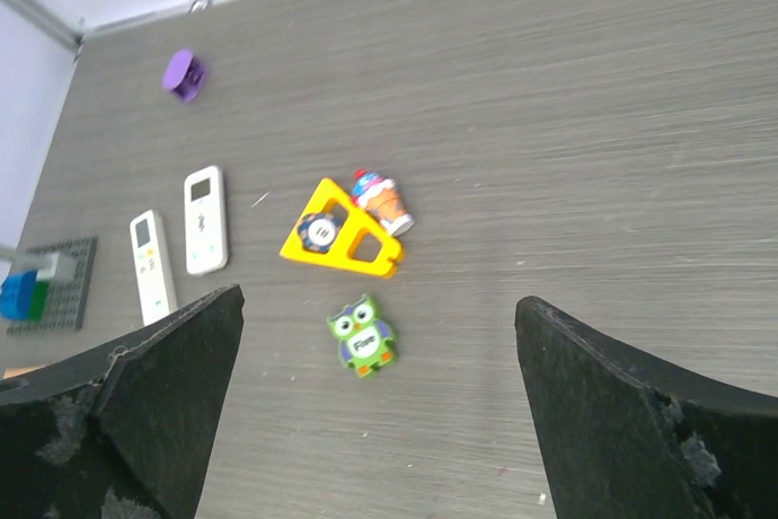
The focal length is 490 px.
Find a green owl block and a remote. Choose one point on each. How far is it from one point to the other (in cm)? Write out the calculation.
Green owl block: pixel (364, 335), depth: about 45.6 cm
Remote: pixel (205, 222), depth: about 56.7 cm
Offset in the image plane: about 22.1 cm
Depth offset = 56.7 - 45.6 = 11.1 cm
Total distance = sqrt(offset in the image plane^2 + depth offset^2) = sqrt(22.1^2 + 11.1^2) = 24.7 cm
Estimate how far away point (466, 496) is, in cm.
40.1
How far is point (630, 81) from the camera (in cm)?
45.9
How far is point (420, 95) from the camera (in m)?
0.54
